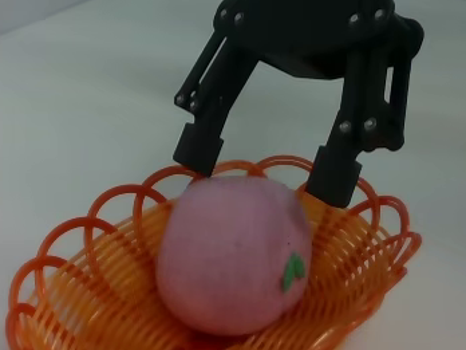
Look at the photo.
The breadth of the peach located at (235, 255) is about 6 cm.
